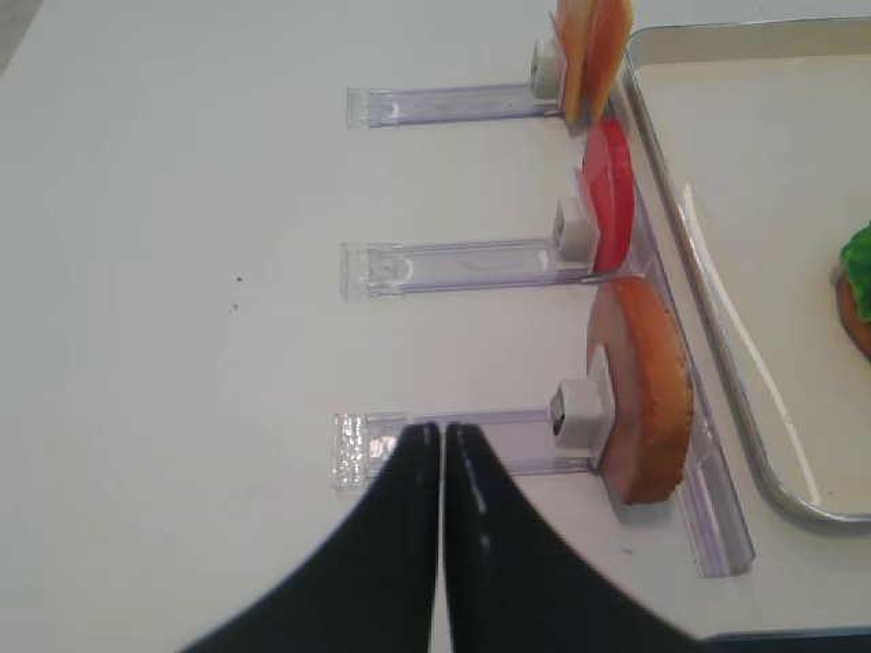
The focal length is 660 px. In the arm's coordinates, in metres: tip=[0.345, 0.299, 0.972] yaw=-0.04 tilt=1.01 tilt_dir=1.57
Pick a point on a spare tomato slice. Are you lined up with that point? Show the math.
Spare tomato slice: at (609, 204)
Spot straight below the gripper: (471, 647)
Offset right in the picture ≈ 0.082 m
Offset up in the picture ≈ 0.197 m
Picture right, in the arm's axes = (cos(yaw), sin(yaw)) = (cos(-0.04), sin(-0.04)) = (0.999, -0.040)
Picture up, in the arm's axes = (-sin(yaw), cos(yaw)) = (0.040, 0.999)
Move = offset right × picture right + offset up × picture up = 0.082 × (0.999, -0.040) + 0.197 × (0.040, 0.999) = (0.090, 0.194) m
Goal = tip + move = (0.345, 0.299) + (0.090, 0.194) = (0.435, 0.493) m
Length of the move = √(0.090² + 0.194²) = 0.214 m
Lined up (within 0.02 m)? 0.214 ≥ 0.02, so no
